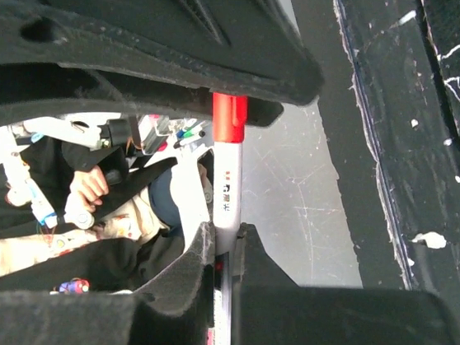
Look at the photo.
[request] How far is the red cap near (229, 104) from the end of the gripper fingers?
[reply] Around 2.1 inches to the red cap near (229, 104).
